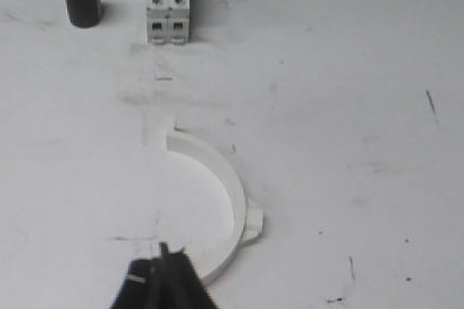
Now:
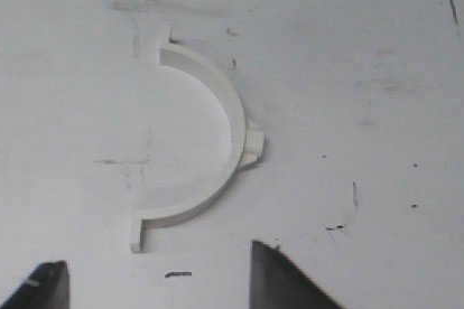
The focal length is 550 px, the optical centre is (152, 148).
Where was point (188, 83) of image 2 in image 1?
[193, 166]
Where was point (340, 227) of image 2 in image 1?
[339, 300]
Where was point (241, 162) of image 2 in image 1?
[243, 238]
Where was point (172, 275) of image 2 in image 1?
out of view
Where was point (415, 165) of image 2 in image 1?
[406, 240]
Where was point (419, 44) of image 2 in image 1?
[402, 131]
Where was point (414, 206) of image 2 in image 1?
[408, 279]
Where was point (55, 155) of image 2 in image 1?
[70, 232]
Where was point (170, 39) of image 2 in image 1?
[176, 128]
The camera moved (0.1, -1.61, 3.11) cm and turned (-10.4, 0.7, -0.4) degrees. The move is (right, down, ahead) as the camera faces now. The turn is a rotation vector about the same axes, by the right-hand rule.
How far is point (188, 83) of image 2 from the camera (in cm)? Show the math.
In image 1: (193, 166)
Lens distortion: small
Corrected for the turn = (193, 166) rotated by (10.4, -0.7, 0.4) degrees = (187, 66)
Disparity in y = 66 - 83 = -17 px
Pixels from centre = 66 - 148 = -82 px
Depth = (focal length · move down - pixels from centre · move ahead) / disparity = (550 · (-1.61) - (-82) · 3.11) / (-17) = (-885.5 - (-255.02)) / (-17) = -630.48 / (-17) = 37.1 cm
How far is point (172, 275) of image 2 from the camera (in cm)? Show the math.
In image 1: out of view, so can't triangulate
Depth by eye ≈ 32.2 cm
